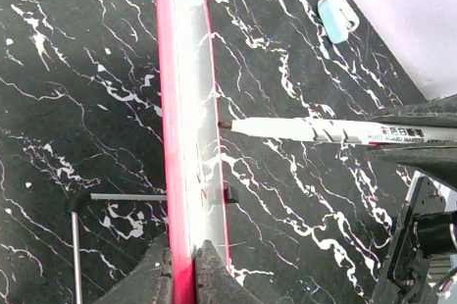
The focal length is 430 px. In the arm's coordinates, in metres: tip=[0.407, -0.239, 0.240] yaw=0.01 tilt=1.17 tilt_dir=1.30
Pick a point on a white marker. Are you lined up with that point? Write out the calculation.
White marker: at (307, 129)
Spot straight below the gripper: (30, 268)
Error right in the picture: about 0.061 m
Error up in the picture: about 0.054 m
Picture right, in the arm's axes = (cos(yaw), sin(yaw)) = (cos(0.01), sin(0.01)) = (1.000, 0.010)
Picture up, in the arm's axes = (-sin(yaw), cos(yaw)) = (-0.010, 1.000)
Move = error right * picture right + error up * picture up = 0.061 * (1.000, 0.010) + 0.054 * (-0.010, 1.000) = (0.060, 0.055) m
Goal = tip + move = (0.407, -0.239) + (0.060, 0.055) = (0.467, -0.184) m
Distance to move = sqrt(0.060^2 + 0.055^2) = 0.081 m
Lined up (within 0.02 m)? 0.081 >= 0.02, so no
